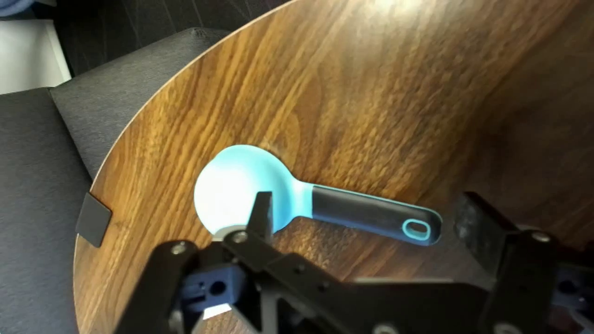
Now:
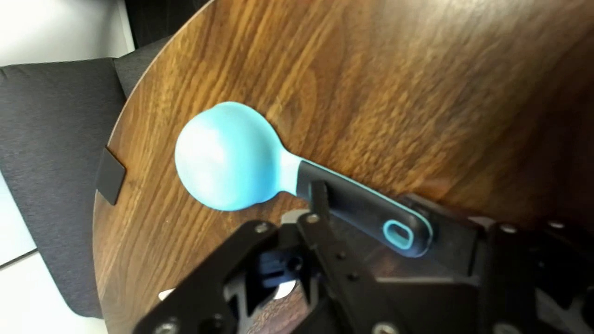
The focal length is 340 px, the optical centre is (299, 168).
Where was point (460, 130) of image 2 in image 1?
[420, 155]
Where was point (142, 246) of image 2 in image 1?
[131, 283]
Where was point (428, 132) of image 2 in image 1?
[396, 158]
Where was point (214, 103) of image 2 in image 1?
[205, 145]
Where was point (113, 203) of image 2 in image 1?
[97, 245]
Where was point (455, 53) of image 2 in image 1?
[411, 97]
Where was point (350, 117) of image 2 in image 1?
[330, 150]
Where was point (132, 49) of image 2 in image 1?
[68, 76]
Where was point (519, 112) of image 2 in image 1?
[462, 139]
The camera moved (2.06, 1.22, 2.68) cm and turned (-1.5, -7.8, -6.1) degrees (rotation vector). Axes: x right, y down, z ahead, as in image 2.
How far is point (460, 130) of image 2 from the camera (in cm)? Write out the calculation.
In image 1: (420, 155)
Lens distortion: small
Without the rotation = (420, 155) rotated by (1.5, 7.8, 6.1) degrees = (476, 161)
Parallax in y = 161 - 130 = 31 px
Pixels from centre = 161 - 168 = -7 px
Depth = (focal length · move down - pixels from centre · move ahead) / parallax = (340 · 1.22 - (-7) · 2.68) / 31 = (414.8 - (-18.76)) / 31 = 433.56 / 31 = 14.0 cm
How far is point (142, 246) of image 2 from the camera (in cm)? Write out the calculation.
In image 1: (131, 283)
Lens distortion: small
Without the rotation = (131, 283) rotated by (1.5, 7.8, 6.1) degrees = (176, 252)
Parallax in x = 176 - 142 = 34 px
Pixels from centre = 176 - 299 = -123 px
Depth = (focal length · move right - pixels from centre · move ahead) / parallax = (340 · 2.06 - (-123) · 2.68) / 34 = (700.4 - (-329.64)) / 34 = 1030.04 / 34 = 30.3 cm
